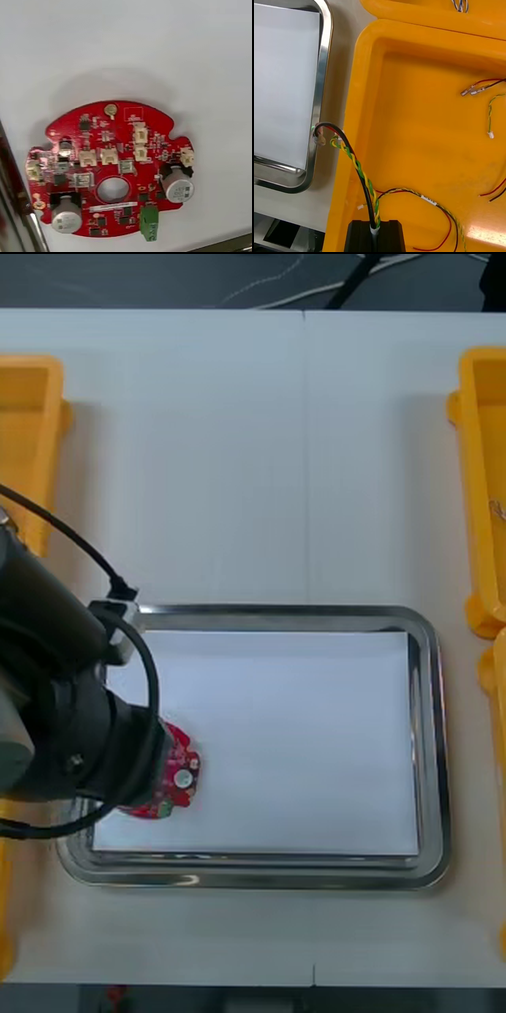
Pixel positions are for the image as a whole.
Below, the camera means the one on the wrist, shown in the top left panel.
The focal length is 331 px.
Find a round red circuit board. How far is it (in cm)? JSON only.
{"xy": [110, 172], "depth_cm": 18.3}
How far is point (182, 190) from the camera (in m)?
0.180
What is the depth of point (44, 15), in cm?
15.5
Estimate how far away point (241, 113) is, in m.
0.195
